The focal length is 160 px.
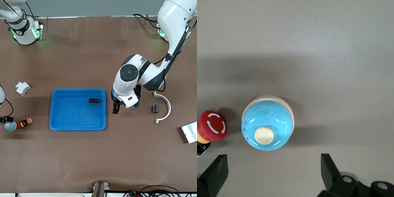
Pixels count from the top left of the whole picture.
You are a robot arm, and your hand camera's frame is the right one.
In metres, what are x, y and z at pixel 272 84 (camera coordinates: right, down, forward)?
(-0.028, -0.017, 0.192)

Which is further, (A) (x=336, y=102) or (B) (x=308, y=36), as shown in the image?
(A) (x=336, y=102)

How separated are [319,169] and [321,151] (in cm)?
3.0

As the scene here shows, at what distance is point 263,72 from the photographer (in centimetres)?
18.8

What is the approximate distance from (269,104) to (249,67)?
0.168 feet

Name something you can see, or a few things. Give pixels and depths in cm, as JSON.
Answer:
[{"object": "bell", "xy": [268, 128], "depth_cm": 16.5}]

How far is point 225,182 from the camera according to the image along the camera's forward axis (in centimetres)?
22.4

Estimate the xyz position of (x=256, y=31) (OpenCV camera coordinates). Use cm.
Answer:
(-4.4, -7.5, 17.6)

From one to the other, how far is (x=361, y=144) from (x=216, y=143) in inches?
7.73

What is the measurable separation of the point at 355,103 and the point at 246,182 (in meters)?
0.188

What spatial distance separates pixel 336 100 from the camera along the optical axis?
0.657 feet

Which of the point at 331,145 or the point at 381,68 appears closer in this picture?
the point at 381,68

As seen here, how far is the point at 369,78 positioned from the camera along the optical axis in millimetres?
195

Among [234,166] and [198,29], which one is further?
[234,166]

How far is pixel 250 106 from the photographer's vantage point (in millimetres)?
183

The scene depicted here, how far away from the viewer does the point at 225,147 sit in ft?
0.691

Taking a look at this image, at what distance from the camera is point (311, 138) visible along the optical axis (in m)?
0.212

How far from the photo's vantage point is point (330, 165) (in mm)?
127
